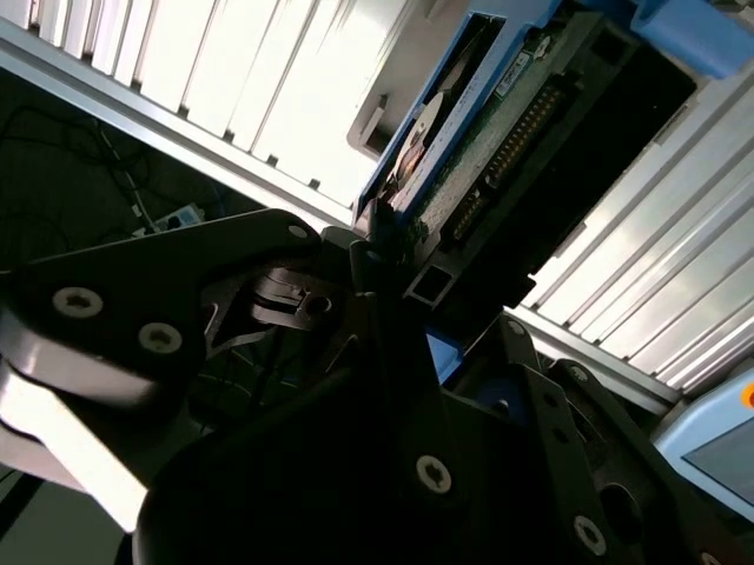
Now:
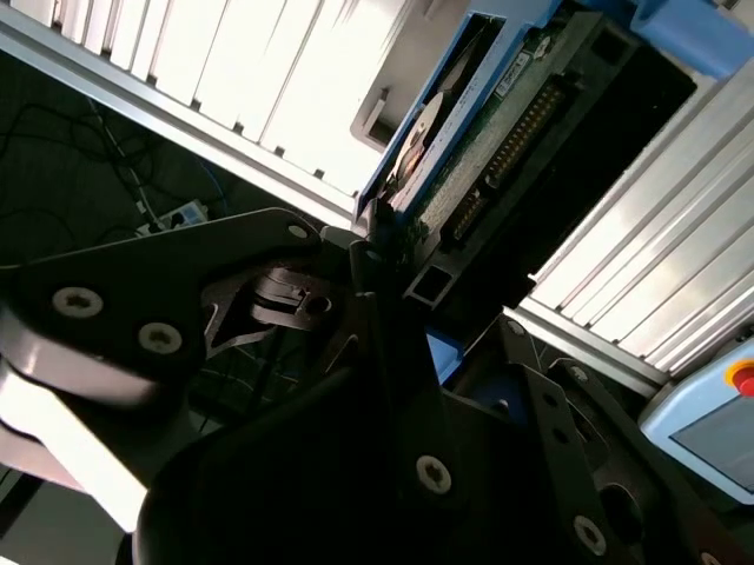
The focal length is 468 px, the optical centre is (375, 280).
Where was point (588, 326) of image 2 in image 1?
[597, 343]
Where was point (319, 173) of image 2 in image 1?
[315, 183]
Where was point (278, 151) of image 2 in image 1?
[271, 160]
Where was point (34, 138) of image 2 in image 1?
[28, 140]
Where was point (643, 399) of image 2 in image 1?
[654, 417]
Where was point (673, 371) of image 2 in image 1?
[686, 388]
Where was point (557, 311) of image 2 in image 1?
[565, 327]
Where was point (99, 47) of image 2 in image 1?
[80, 51]
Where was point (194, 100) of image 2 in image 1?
[182, 107]
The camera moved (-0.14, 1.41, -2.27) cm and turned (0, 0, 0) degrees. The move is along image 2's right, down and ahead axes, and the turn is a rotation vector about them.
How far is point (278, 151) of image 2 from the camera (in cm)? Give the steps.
In image 1: (271, 160)
Lens distortion: small
With the camera's turn undone = (271, 160) rotated by (0, 0, 0) degrees = (271, 160)
Disparity in y = 160 - 151 = 9 px, too small to triangulate
Depth by eye ≈ 42.1 cm
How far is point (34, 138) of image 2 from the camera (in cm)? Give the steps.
In image 1: (28, 140)
Lens distortion: small
With the camera's turn undone = (28, 140) rotated by (0, 0, 0) degrees = (28, 140)
Disparity in x = 28 - 34 = -6 px, too small to triangulate
Depth by eye ≈ 128.4 cm
